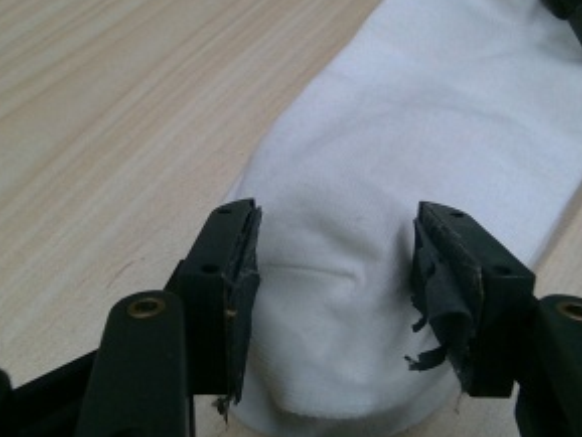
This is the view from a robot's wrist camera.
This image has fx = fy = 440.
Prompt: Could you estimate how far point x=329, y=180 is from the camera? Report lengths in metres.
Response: Roughly 0.101 metres

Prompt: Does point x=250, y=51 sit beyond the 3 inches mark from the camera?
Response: Yes

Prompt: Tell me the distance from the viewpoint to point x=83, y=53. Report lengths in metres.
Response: Roughly 0.157 metres

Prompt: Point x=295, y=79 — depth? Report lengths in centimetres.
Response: Roughly 14.8 centimetres

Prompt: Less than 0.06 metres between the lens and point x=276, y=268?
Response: No

